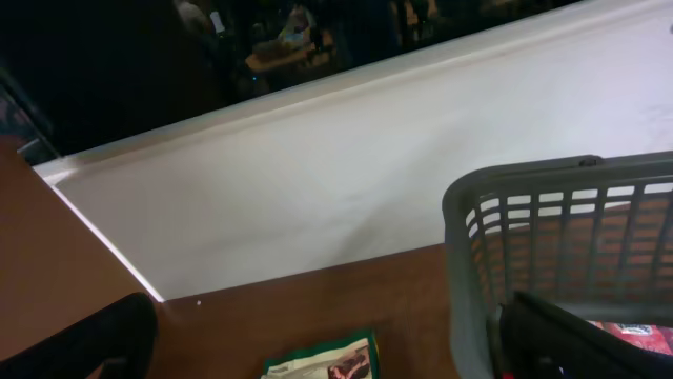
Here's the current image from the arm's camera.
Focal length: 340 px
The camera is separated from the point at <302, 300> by 27.8 in.
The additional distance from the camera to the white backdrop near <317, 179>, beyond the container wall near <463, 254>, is 11.4 in.
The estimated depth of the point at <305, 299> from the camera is 27.9 in.
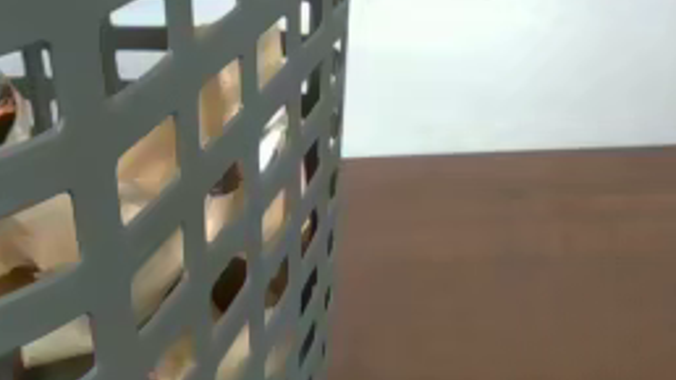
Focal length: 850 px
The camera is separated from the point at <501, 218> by 20.9 in.
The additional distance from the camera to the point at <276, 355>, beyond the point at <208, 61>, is 3.8 in.
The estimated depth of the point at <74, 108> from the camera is 5.0 in.
